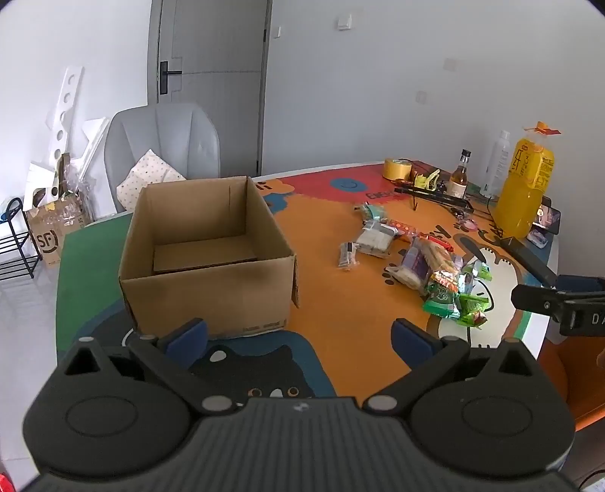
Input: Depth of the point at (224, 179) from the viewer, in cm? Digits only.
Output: 38.1
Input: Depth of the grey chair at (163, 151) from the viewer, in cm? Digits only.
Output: 100.2
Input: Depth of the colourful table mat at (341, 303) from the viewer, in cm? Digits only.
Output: 34.3
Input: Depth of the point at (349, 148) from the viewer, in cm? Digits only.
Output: 142.9
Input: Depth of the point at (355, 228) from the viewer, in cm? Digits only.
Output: 50.5
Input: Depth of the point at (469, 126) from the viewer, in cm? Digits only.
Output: 86.4
